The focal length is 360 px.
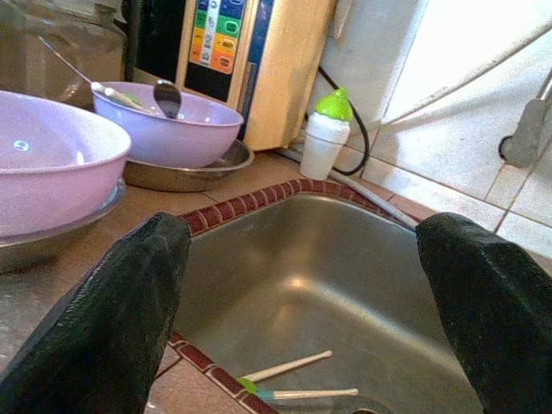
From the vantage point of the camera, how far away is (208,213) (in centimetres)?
29.9

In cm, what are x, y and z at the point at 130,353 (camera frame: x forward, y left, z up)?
(6.3, 2.6, -2.6)

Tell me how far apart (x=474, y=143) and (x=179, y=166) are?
1.180ft

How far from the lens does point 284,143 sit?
0.477m

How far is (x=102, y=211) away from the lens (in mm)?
192

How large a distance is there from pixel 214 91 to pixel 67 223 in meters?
0.283

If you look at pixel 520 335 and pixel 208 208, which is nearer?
pixel 520 335

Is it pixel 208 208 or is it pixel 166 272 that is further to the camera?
pixel 208 208

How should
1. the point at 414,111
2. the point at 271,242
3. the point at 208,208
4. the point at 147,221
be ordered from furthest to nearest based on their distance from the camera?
1. the point at 414,111
2. the point at 271,242
3. the point at 208,208
4. the point at 147,221

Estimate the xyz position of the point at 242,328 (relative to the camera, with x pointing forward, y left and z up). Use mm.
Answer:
(385, 37, -133)

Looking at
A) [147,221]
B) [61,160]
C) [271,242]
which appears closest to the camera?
[147,221]

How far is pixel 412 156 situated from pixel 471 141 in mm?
73

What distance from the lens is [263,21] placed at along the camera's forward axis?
0.364 meters

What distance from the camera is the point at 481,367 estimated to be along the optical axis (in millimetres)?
73

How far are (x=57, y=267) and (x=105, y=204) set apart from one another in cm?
4.2

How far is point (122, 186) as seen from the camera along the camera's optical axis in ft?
0.725

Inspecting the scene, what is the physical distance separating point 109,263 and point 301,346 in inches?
14.63

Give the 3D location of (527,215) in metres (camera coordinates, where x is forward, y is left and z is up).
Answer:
(0.426, -0.306, -0.011)

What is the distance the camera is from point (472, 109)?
0.430 m

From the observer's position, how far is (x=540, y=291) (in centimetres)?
6.3

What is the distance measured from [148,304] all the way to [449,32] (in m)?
0.488

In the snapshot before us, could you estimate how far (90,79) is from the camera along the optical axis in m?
0.395

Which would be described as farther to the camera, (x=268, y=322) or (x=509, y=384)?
(x=268, y=322)
